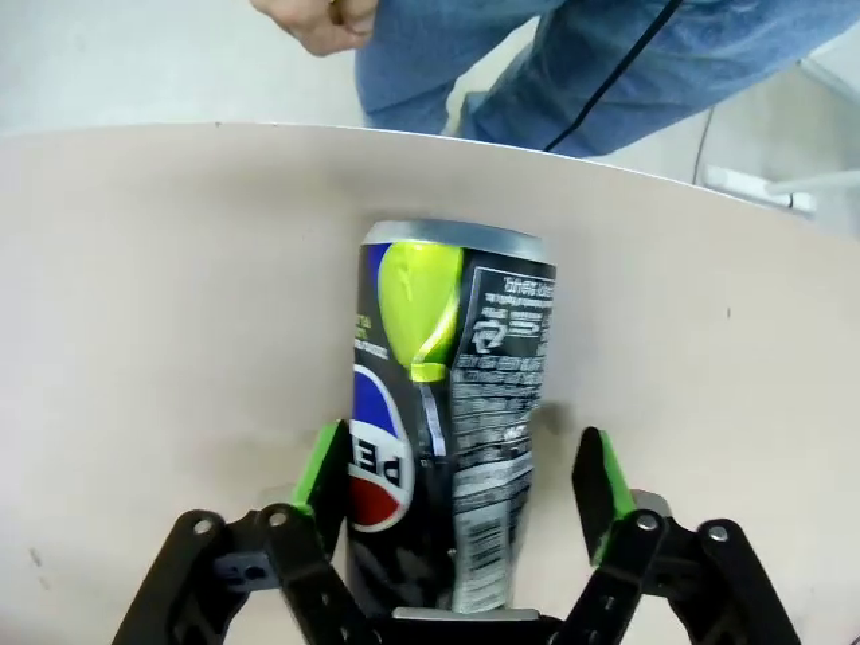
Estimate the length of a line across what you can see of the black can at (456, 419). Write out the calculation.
True span ≈ 4.3 cm
Opposite edges: (352, 414), (528, 424)
Span in pixels = √((528 - 352)² + (424 - 414)²) = 176 px
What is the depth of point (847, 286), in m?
0.177
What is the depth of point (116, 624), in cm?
14.5
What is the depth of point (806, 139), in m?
1.121
